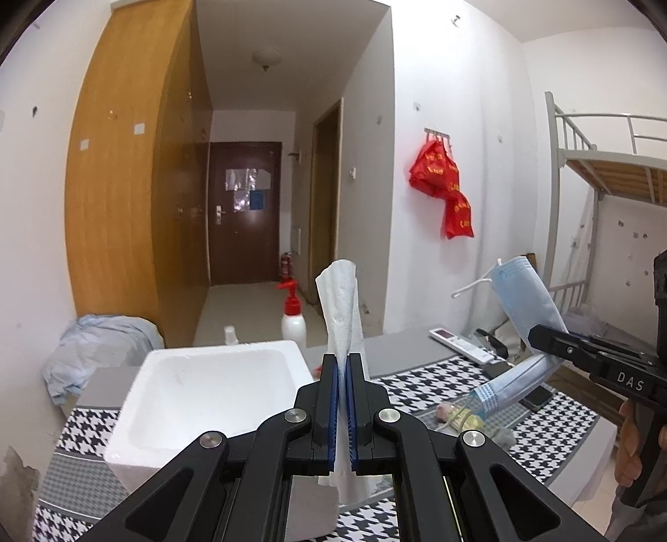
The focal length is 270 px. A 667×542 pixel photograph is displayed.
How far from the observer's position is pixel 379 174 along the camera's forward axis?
5.098ft

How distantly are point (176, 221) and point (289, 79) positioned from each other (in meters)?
2.00

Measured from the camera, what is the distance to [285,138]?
3.60m

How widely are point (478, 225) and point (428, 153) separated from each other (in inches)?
26.40

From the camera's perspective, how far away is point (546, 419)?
1.044ft

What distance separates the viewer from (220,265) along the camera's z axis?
3.67 m

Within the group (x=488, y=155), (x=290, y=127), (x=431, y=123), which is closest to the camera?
(x=431, y=123)

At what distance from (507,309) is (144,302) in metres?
1.52

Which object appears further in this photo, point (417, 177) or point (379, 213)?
point (379, 213)

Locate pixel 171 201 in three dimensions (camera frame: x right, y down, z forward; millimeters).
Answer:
(-1059, -472, 1529)

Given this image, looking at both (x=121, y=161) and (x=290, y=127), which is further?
(x=290, y=127)

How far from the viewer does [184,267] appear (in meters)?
1.96

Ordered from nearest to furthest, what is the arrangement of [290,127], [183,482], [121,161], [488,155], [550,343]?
[183,482], [550,343], [121,161], [488,155], [290,127]

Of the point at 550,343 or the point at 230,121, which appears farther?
the point at 230,121

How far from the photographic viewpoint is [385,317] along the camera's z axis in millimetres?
1584

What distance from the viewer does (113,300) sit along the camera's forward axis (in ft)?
3.67

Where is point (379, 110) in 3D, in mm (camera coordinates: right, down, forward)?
(278, -1009, 1482)

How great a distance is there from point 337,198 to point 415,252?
90.9cm

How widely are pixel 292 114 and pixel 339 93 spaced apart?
1.80 metres

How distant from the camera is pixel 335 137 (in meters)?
2.34

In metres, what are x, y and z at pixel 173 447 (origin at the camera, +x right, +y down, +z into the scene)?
(-0.178, 0.187, 0.214)

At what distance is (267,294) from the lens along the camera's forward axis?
3.39m

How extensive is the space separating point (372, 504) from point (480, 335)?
5.974ft
